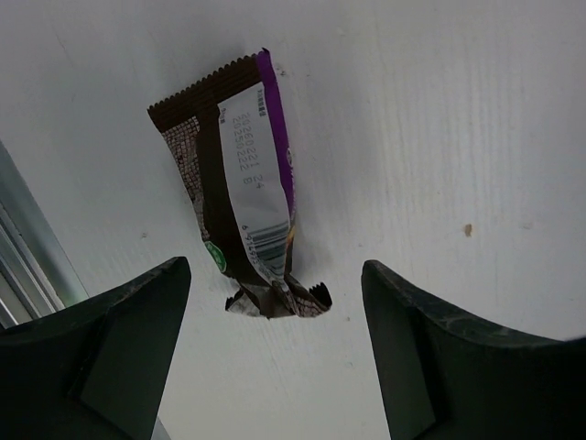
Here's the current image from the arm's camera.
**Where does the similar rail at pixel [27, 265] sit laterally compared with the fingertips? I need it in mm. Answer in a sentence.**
I need to move sideways to line up with the similar rail at pixel [27, 265], and the move is 134 millimeters left.

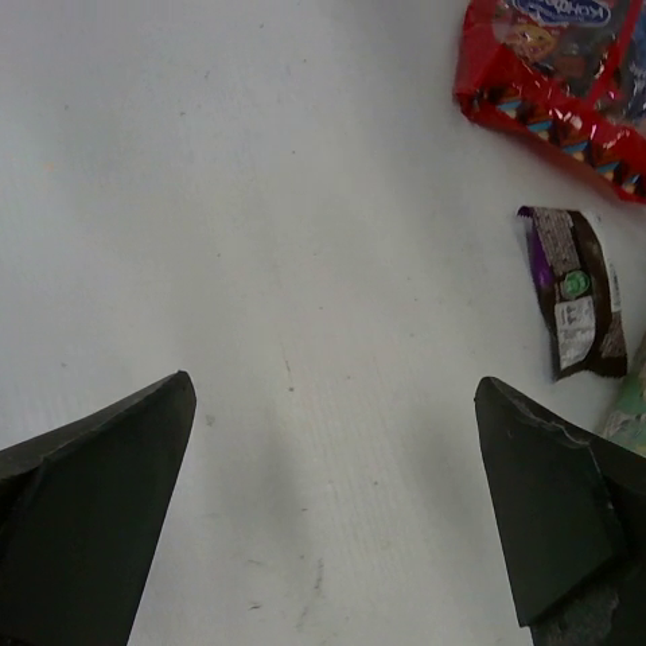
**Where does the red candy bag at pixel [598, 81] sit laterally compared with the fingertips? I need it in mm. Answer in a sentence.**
I need to move sideways to line up with the red candy bag at pixel [598, 81], and the move is 171 millimeters right.

